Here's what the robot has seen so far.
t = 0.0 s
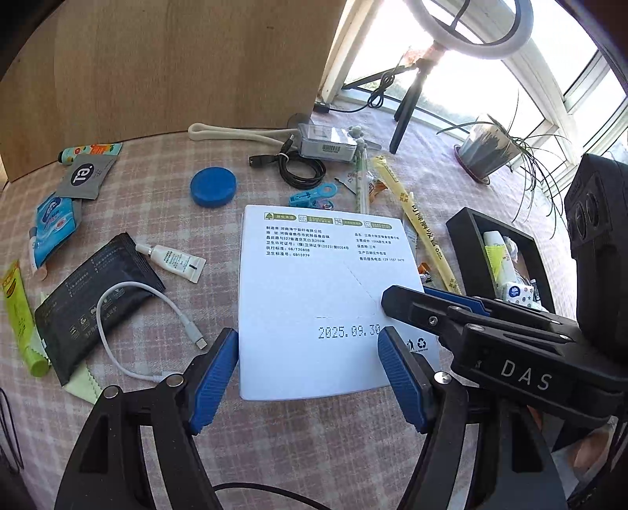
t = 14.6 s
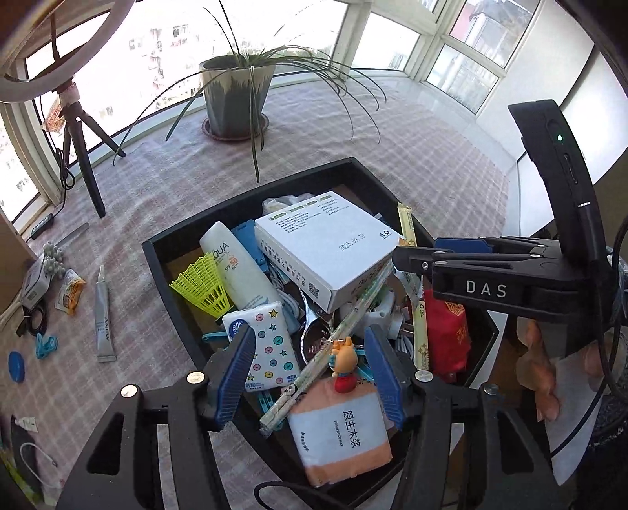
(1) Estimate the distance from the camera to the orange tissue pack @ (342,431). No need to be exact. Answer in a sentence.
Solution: The range from the camera to the orange tissue pack @ (342,431) is 18 centimetres.
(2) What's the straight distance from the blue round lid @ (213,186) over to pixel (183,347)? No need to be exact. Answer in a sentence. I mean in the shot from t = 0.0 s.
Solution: As the crow flies, the blue round lid @ (213,186) to pixel (183,347) is 16 centimetres.
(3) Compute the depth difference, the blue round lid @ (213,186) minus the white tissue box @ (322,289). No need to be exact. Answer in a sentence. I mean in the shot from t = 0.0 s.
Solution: Behind the white tissue box @ (322,289), at a greater camera distance, sits the blue round lid @ (213,186), by 9 centimetres.
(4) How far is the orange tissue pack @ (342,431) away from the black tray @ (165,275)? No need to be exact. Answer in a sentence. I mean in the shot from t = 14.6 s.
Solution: Measured in 3D, the distance from the orange tissue pack @ (342,431) to the black tray @ (165,275) is 23 centimetres.
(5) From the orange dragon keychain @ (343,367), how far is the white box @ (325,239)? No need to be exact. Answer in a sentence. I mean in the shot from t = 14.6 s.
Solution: The vector from the orange dragon keychain @ (343,367) to the white box @ (325,239) has a length of 12 centimetres.
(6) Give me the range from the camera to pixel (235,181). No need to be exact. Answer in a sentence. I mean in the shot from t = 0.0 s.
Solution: Relative to the camera, pixel (235,181) sits at a depth of 24 centimetres.
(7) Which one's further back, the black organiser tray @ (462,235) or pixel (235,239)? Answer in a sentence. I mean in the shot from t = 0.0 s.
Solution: Comparing how far the black organiser tray @ (462,235) and pixel (235,239) are from the camera, the farther is the black organiser tray @ (462,235).
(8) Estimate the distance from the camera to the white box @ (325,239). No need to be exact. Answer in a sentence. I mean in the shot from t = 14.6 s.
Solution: The estimated depth of the white box @ (325,239) from the camera is 24 centimetres.
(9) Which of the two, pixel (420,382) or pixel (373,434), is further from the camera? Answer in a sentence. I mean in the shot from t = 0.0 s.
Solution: Given pixel (420,382) and pixel (373,434), the farther one from the lens is pixel (373,434).
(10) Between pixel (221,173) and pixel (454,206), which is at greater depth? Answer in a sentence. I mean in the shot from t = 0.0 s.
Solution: Of pixel (221,173) and pixel (454,206), the camera is farther from pixel (454,206).
